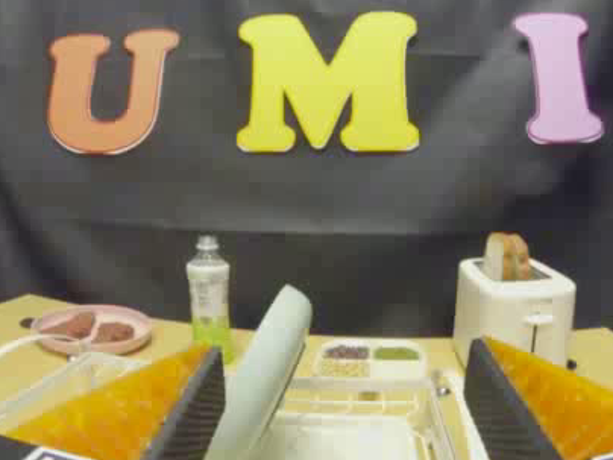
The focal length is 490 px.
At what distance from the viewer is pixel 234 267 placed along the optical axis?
0.946 metres

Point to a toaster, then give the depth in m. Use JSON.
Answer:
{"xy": [515, 305], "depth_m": 0.547}

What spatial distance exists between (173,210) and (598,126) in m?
0.872

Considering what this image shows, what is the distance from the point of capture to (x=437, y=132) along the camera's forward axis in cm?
87.7

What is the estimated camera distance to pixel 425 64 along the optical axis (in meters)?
0.865

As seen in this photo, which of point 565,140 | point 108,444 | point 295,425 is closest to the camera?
point 108,444

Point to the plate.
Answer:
[261, 381]

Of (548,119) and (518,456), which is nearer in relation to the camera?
(518,456)

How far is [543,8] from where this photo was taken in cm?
81.4

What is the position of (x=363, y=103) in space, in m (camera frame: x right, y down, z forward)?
(0.106, -0.271, 0.890)

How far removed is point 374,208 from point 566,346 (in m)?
0.464

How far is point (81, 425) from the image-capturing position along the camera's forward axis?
0.319 ft

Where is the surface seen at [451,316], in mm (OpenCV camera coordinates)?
(273, 198, 903)

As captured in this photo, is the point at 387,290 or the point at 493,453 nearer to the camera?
the point at 493,453

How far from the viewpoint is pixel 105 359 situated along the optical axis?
51.8 cm

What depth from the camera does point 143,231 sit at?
37.79 inches

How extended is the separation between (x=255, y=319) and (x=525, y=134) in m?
0.666

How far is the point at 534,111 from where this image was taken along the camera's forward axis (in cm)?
84.4

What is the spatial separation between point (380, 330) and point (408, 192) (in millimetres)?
309
